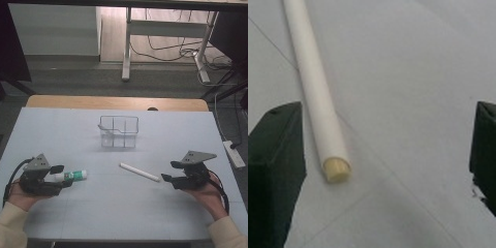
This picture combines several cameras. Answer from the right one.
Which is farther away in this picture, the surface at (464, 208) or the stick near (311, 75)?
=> The farther one is the stick near (311, 75).
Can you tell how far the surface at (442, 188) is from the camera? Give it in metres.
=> Depth: 0.155 m.
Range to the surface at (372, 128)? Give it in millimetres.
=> I'd say 169 mm.
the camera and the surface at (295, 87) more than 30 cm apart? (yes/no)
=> No
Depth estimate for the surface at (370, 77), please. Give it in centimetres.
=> Maybe 18.6 cm.
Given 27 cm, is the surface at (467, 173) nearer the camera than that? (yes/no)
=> Yes
